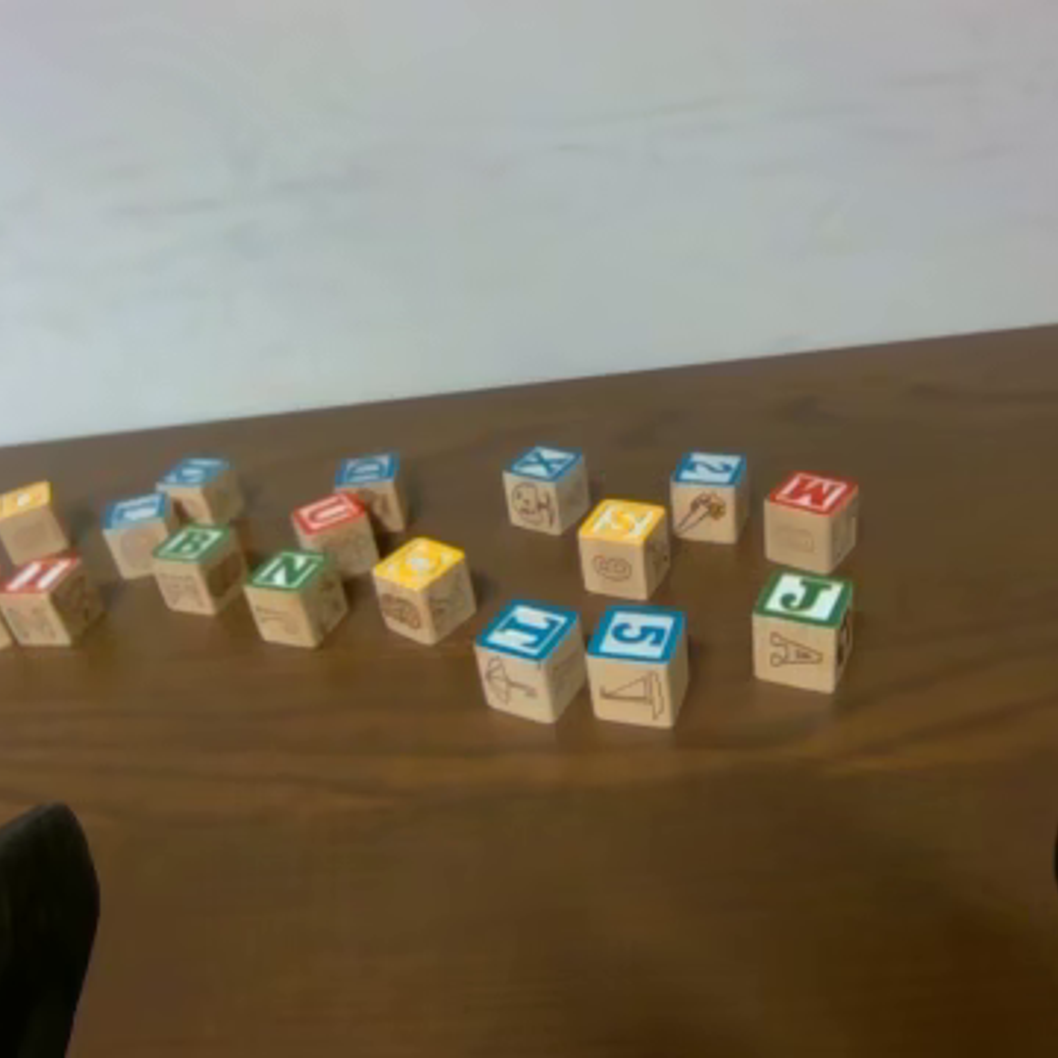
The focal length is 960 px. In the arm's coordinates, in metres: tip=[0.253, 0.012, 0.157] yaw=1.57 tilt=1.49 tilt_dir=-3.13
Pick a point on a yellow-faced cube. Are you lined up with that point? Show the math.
Yellow-faced cube: pixel (424, 583)
Going straight down, the gripper lands: below the image
Offset right in the image: about -0.070 m
Offset up in the image: about 0.260 m
Image right, in the arm's axes = (cos(yaw), sin(yaw)) = (cos(1.57), sin(1.57)) = (0.001, 1.000)
Image up, in the arm's axes = (-sin(yaw), cos(yaw)) = (-1.000, 0.001)
Move = offset right * image right + offset up * image up = -0.070 * (0.001, 1.000) + 0.260 * (-1.000, 0.001) = (-0.260, -0.070) m
New position = tip + move = (0.253, 0.012) + (-0.260, -0.070) = (-0.007, -0.058) m
Distance to move = sqrt((-0.260)^2 + (-0.070)^2) = 0.269 m
Lined up (within 0.02 m)? 0.269 >= 0.02, so no
